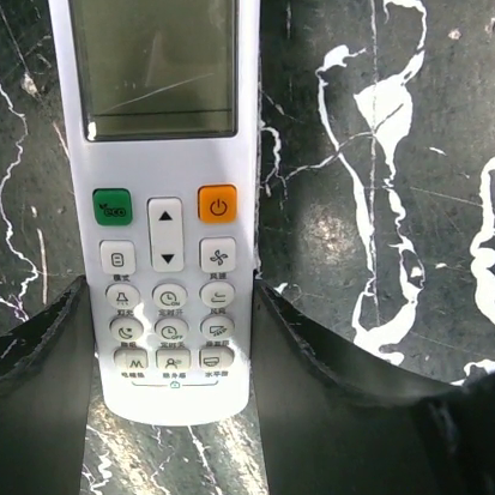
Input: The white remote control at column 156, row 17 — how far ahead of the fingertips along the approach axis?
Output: ~1.6 cm
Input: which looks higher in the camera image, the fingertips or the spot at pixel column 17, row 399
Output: the fingertips
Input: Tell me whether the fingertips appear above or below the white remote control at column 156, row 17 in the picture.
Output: below
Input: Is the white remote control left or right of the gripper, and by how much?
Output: left: 0.3 cm
